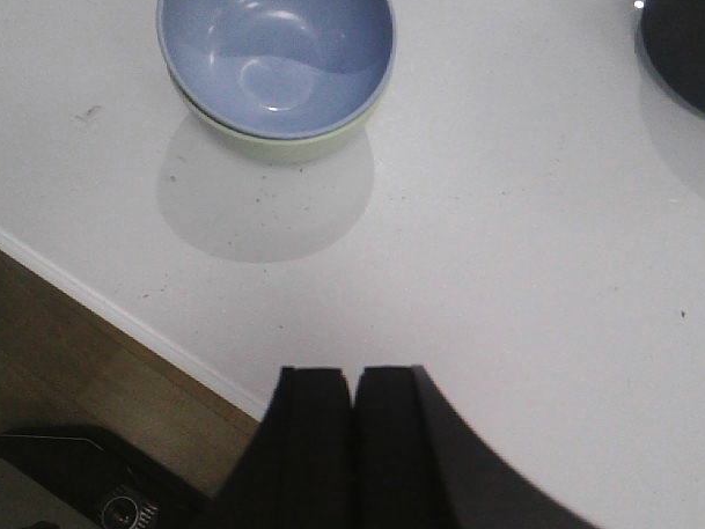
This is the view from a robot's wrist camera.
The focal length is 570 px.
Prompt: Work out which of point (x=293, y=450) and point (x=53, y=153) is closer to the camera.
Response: Point (x=293, y=450), by the look of it.

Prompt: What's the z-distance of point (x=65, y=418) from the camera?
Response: 38.7 inches or so.

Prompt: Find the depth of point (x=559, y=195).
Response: I'd say 15.2 inches.

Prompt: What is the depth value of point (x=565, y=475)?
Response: Somewhere near 12.6 inches.

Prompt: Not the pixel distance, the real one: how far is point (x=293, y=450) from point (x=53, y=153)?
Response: 13.5 inches

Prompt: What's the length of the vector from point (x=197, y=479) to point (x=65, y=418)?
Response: That's roughly 9.9 inches.

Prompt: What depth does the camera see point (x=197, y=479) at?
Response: Roughly 38.1 inches.

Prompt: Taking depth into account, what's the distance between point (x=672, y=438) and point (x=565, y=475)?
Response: Somewhere around 2.7 inches.

